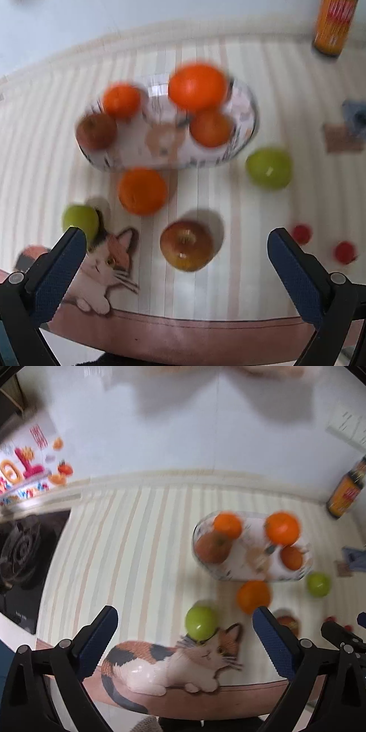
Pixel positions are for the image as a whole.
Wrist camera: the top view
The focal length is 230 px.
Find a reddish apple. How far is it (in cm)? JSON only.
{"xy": [96, 131], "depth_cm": 30.7}
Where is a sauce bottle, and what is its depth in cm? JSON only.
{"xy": [336, 14], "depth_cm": 24.2}
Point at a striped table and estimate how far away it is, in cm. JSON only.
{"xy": [215, 291], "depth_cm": 26.3}
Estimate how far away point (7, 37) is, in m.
0.35
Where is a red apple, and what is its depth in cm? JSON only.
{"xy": [187, 245], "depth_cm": 24.0}
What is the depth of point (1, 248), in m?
0.35
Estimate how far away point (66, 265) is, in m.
0.08
